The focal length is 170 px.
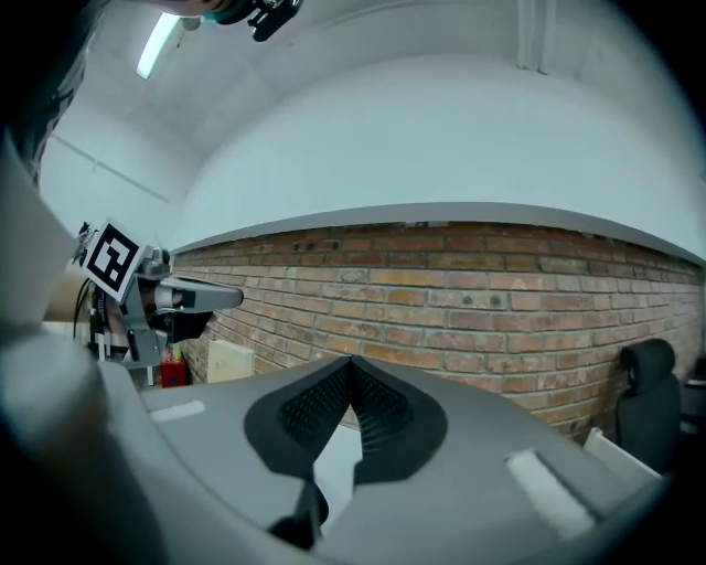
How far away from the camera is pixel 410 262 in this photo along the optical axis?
0.506m

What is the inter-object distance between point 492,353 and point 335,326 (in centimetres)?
48.2

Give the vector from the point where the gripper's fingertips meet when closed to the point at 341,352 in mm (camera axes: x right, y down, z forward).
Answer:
(-32, 197, 409)

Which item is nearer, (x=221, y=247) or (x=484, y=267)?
(x=484, y=267)

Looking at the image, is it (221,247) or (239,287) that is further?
(221,247)

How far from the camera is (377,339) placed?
0.485 metres

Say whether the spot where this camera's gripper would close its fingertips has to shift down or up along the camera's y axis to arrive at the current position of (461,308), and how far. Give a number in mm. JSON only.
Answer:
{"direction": "down", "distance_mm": 39}

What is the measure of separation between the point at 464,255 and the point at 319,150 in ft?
2.253

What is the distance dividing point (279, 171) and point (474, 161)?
0.774 m

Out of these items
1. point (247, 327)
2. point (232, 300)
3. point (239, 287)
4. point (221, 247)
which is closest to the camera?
point (232, 300)

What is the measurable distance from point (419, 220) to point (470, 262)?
19.8 centimetres

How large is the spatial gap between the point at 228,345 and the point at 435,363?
0.610 m

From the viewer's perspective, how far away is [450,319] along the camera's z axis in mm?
424

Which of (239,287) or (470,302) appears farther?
(239,287)

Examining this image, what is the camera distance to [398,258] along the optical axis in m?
0.522

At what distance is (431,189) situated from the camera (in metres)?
0.388

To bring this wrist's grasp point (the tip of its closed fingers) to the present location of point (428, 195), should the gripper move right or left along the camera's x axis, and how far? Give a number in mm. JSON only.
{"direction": "right", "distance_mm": 202}

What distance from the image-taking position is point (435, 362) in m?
0.409

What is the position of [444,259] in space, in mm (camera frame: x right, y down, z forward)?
(275, -49, 468)

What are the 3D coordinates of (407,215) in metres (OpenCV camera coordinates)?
(0.159, -0.177, 0.462)

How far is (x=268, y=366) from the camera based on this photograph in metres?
0.607

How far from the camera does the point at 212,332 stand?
2.700ft

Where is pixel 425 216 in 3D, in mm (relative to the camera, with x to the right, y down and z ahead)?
(210, -173, 451)

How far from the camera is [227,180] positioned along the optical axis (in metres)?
0.935

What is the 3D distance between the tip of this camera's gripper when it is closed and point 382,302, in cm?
41.7

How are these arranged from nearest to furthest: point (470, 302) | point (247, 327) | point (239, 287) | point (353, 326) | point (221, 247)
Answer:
1. point (470, 302)
2. point (353, 326)
3. point (247, 327)
4. point (239, 287)
5. point (221, 247)

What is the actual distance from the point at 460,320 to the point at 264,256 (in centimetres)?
85.7
